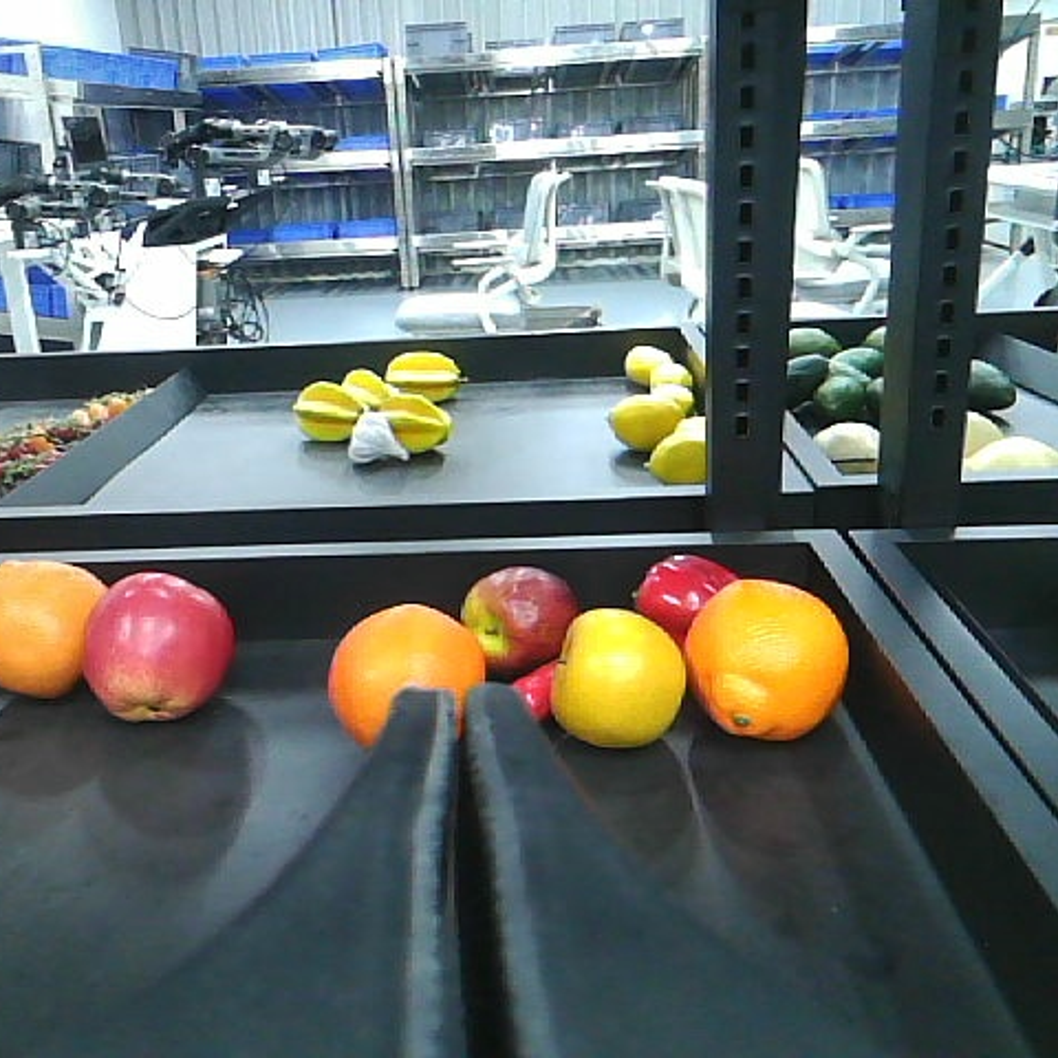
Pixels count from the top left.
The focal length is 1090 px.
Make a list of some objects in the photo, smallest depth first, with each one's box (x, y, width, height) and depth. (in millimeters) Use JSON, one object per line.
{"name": "orange fruit", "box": [553, 608, 132, 139], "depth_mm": 621}
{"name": "orange fruit", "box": [683, 577, 166, 164], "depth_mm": 622}
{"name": "orange fruit", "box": [328, 604, 157, 141], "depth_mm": 634}
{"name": "red apple", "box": [84, 571, 152, 152], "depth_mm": 687}
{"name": "red apple", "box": [461, 566, 119, 111], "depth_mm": 717}
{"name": "red apple", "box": [635, 553, 103, 91], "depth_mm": 725}

